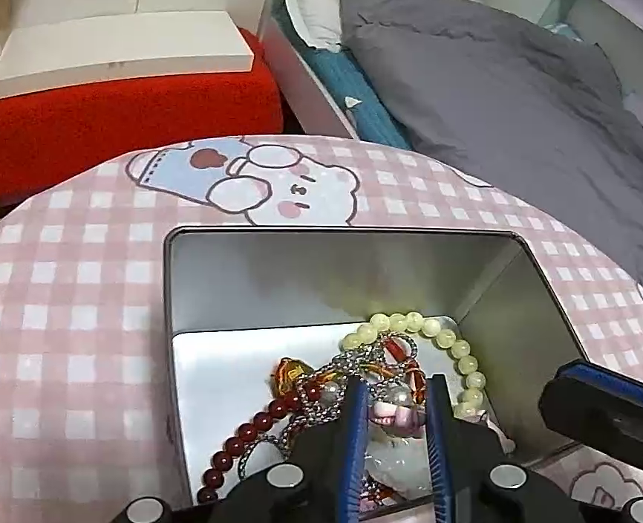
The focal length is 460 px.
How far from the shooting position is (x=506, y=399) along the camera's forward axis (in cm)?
18.8

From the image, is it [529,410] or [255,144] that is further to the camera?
[255,144]

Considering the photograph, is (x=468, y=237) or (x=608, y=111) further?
(x=608, y=111)

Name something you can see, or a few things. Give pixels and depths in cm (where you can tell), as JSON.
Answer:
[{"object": "grey quilt", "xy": [541, 112], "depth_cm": 94.9}, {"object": "pink checked cloth", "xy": [44, 351], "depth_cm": 16.4}, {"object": "pale yellow bead bracelet", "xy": [453, 343]}, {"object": "dark red bead string", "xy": [237, 448]}, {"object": "white board", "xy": [123, 44], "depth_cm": 92.3}, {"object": "silver metal tin", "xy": [497, 291], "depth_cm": 19.4}]

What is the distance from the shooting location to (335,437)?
0.093 meters

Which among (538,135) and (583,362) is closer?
(583,362)

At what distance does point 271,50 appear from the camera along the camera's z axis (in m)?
1.181

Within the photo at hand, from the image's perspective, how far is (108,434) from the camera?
0.153 m

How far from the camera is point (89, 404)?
0.516ft

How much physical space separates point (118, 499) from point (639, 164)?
124.7 cm

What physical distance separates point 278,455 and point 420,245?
97 mm

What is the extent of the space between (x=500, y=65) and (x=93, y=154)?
1019mm

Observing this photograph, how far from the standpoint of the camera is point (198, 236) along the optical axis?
14.0 cm

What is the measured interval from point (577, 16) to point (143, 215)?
194.6cm

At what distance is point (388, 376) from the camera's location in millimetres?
188

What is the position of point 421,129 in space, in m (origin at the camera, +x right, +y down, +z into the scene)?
(0.180, -0.246, 0.815)

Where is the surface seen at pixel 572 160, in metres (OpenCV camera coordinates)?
(0.516, -0.218, 0.839)

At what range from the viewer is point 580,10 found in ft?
4.776
